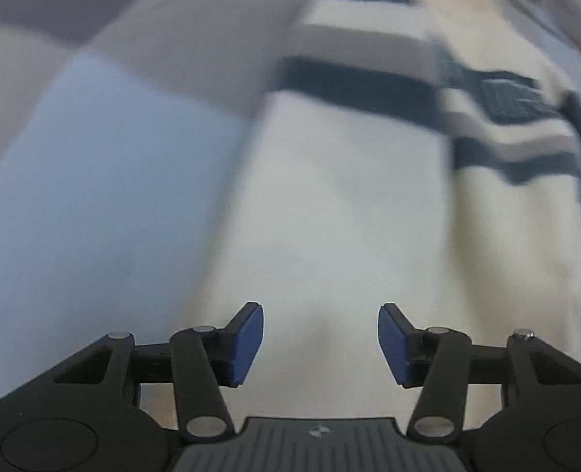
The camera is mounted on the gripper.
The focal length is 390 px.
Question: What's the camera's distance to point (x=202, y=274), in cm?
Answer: 22.0

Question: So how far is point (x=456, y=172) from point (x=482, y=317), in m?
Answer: 0.113

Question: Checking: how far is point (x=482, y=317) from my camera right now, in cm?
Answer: 25.1

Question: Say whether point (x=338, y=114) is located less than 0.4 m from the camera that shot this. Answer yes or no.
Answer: yes

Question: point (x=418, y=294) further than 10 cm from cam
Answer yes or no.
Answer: yes

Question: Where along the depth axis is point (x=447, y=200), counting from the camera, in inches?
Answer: 9.9

